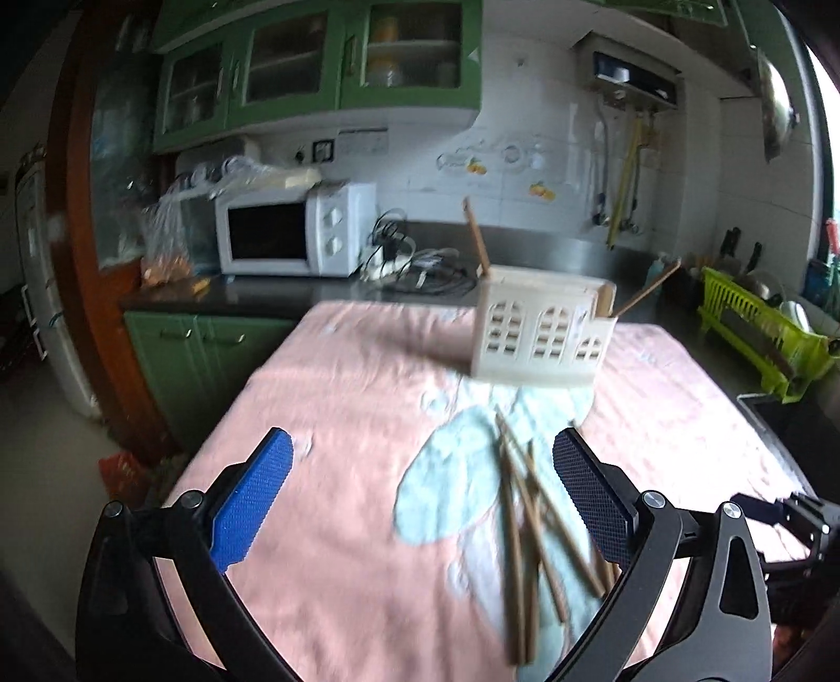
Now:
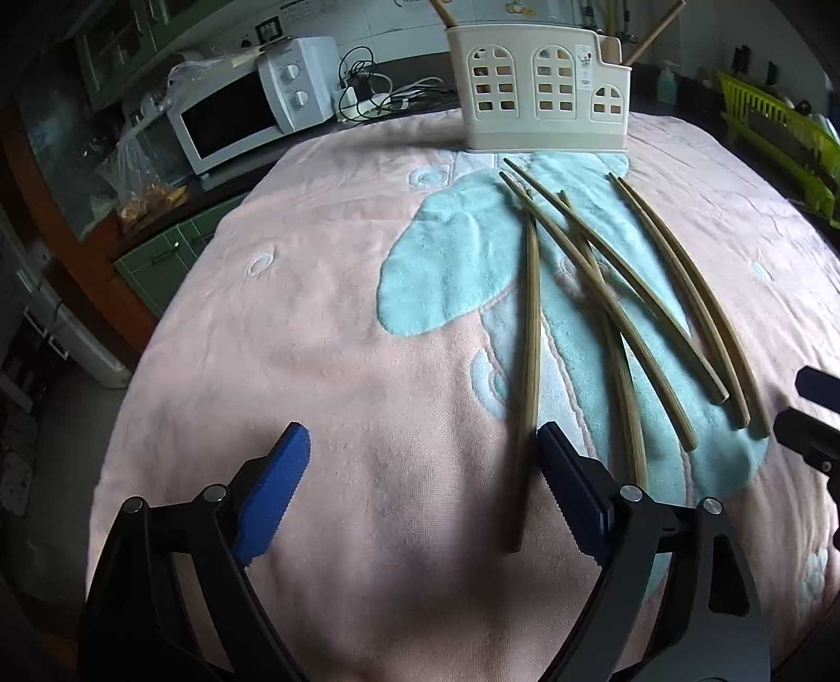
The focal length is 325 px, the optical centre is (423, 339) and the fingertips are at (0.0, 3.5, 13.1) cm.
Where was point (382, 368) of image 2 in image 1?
[396, 562]
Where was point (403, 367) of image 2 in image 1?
[409, 563]
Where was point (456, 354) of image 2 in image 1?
[441, 559]
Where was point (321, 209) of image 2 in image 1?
[351, 414]
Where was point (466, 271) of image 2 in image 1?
[453, 505]
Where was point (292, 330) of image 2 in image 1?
[334, 520]
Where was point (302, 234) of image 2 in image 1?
[336, 433]
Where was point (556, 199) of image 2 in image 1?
[524, 451]
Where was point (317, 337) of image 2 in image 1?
[353, 531]
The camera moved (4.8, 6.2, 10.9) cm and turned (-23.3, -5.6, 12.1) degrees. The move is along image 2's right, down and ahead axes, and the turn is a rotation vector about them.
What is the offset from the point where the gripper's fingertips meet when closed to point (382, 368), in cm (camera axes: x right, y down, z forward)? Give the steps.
Same point in image 1: (396, 562)
Lens distortion: large, but it mostly cancels out here
With the camera's turn undone = (396, 562) rotated by (23.3, 5.6, -12.1) degrees = (457, 402)
Disparity in x = 457 - 382 = 75 px
Pixels from centre = 457 - 423 = 34 px
Depth = (focal length * move right - pixels from centre * move ahead) / disparity = (325 * 4.8 - 34 * 10.9) / 75 = (1560 - 370.6) / 75 = 1189.4 / 75 = 15.9 cm
Right of the camera = (x - centre x) * depth / focal length = (382 - 423) * 15.9 / 325 = -2.0 cm
Down from the camera = (y - centre y) * depth / focal length = (368 - 339) * 15.9 / 325 = 1.4 cm
From the fingertips = (right, down, depth) - fingertips = (-2.0, 1.4, 15.9) - (0.0, 3.5, 13.1) = (-2.0, -2.1, 2.8) cm
Between the fingers? no
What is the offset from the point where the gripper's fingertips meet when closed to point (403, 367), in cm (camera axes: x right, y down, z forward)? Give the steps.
Same point in image 1: (409, 563)
Lens distortion: too large to triangulate
Estimated depth: about 14.9 cm
Right of the camera = (x - centre x) * depth / focal length = (403 - 423) * 14.9 / 325 = -0.9 cm
Down from the camera = (y - centre y) * depth / focal length = (367 - 339) * 14.9 / 325 = 1.3 cm
From the fingertips = (right, down, depth) - fingertips = (-0.9, 1.3, 14.9) - (0.0, 3.5, 13.1) = (-0.9, -2.2, 1.8) cm
Between the fingers? no
